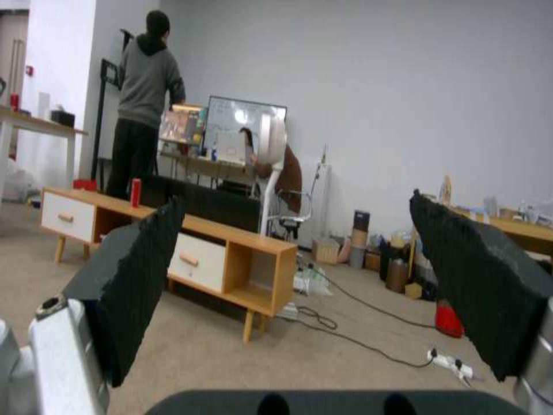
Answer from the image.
camera to the spot at column 465, row 97 distance pls
In feet, please. No need to be exact. -> 12 feet
Depth reading at the spot at column 365, row 323, in feet? No need to be exact. -> 6 feet
How far does the spot at column 481, row 21 lie from the point of view of this shot, in feet? No need to be exact. -> 12 feet
Does the camera see the spot at column 236, row 16 at a greater distance than the spot at column 401, row 182? (yes/no) -> yes
